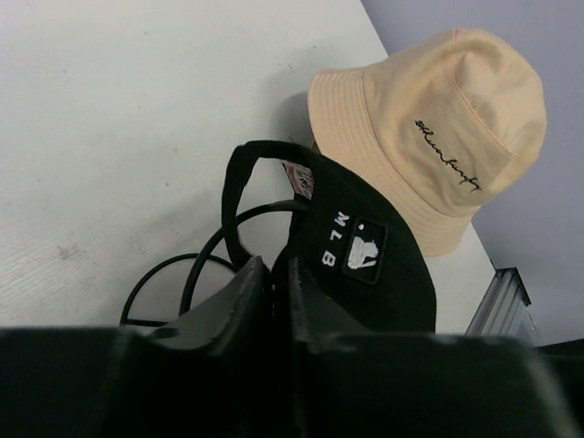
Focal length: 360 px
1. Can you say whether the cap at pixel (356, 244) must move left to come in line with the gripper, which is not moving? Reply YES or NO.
YES.
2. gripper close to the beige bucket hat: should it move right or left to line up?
right
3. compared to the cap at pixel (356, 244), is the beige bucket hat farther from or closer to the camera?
farther
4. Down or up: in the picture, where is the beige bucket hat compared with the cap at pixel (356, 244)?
up
